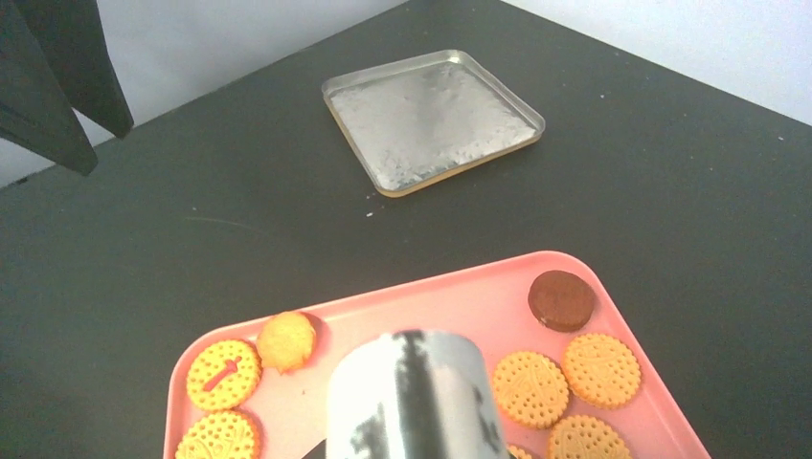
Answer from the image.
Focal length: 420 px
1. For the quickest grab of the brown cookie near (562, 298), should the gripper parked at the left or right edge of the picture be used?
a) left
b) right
b) right
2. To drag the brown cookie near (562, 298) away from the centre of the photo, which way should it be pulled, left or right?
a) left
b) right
b) right
